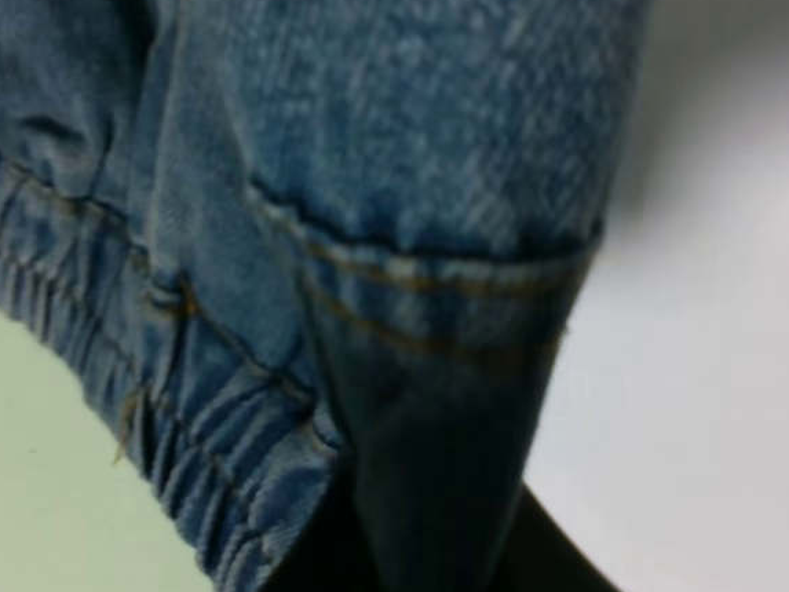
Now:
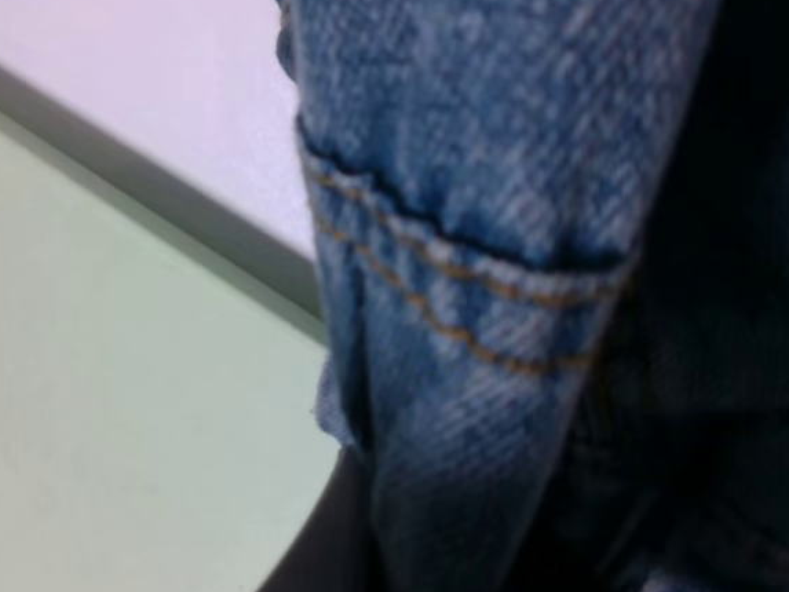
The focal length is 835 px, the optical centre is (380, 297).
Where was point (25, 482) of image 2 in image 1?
out of view
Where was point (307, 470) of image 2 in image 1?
out of view
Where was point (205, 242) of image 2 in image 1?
out of view
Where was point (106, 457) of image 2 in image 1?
out of view
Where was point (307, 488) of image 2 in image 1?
out of view
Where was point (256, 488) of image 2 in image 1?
out of view
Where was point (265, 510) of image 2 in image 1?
out of view
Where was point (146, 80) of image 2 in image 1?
out of view
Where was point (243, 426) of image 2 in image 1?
out of view
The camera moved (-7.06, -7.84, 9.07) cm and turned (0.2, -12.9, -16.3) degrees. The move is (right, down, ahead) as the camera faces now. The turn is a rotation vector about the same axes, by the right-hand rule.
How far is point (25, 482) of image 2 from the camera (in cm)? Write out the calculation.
Same point in image 1: out of view, so can't triangulate
Depth: about 27.0 cm
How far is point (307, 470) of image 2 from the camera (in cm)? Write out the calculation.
Same point in image 1: out of view, so can't triangulate
Depth: about 19.9 cm
